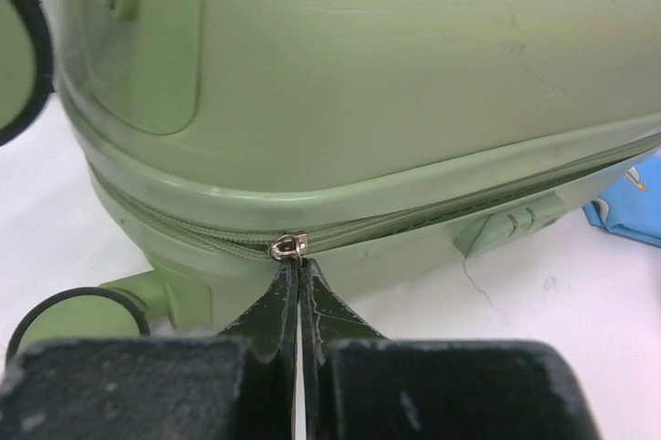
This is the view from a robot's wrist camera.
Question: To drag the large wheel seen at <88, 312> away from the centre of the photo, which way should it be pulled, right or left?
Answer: Left

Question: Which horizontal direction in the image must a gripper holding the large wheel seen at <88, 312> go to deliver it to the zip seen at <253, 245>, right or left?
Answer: Right

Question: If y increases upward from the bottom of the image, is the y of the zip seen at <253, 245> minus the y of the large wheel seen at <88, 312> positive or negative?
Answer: Positive

